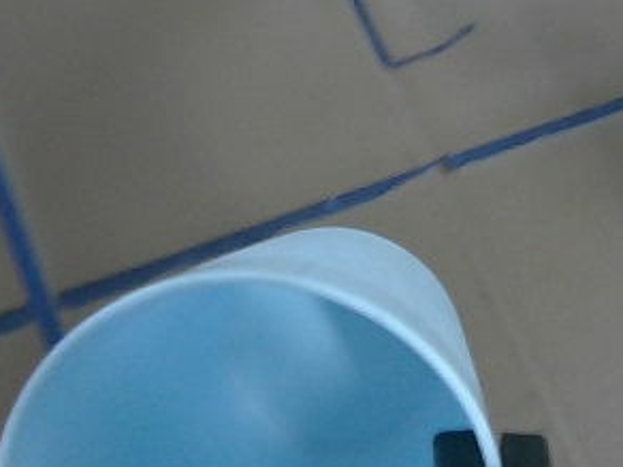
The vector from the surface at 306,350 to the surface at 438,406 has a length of 3 centimetres.
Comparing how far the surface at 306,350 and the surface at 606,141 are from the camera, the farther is the surface at 606,141.
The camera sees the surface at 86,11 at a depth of 54 centimetres.
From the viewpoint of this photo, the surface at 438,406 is 21 centimetres away.
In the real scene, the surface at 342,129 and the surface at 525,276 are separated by 14 centimetres, point to point.
